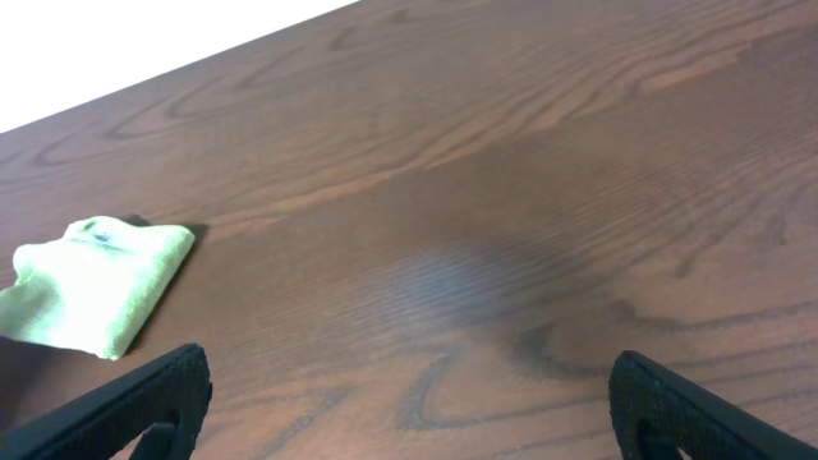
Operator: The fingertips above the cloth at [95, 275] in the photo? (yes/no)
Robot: no
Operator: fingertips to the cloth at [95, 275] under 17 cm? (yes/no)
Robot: no
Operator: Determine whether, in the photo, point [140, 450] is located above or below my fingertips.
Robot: below
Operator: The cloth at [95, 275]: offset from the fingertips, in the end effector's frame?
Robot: left: 28.3 cm, down: 12.2 cm, forward: 24.8 cm
